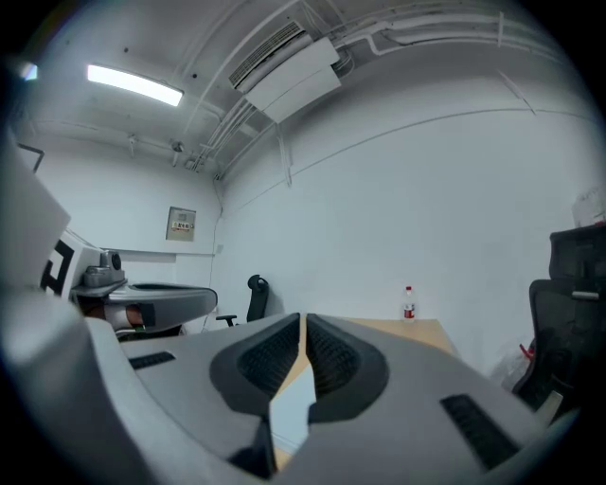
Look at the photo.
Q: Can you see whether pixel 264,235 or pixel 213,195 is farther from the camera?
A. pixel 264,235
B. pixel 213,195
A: B.
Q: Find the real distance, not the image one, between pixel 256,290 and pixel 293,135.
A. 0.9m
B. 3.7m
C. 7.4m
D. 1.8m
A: D.
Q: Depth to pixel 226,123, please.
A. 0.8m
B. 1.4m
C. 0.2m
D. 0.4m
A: B.
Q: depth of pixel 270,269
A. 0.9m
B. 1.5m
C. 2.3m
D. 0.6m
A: B.
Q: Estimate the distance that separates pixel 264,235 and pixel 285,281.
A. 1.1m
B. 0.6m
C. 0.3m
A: B.
